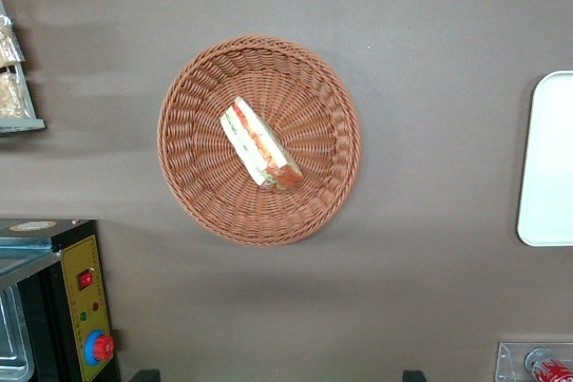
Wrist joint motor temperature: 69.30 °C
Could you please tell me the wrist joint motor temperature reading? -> 69.30 °C
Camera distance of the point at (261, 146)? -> 536 mm
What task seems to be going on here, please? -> Picking or placing food in a basket
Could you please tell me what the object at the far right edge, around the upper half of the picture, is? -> A white rectangular tray
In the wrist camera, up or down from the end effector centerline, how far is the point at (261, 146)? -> up 119 mm
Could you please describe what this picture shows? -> A top-down view of a grey surface with a round wicker basket holding a wrapped sandwich-like item, surrounded by a black and yellow appliance, a white tray, a red can and some packaged items at the edges.
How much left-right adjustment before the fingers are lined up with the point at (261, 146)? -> left 56 mm
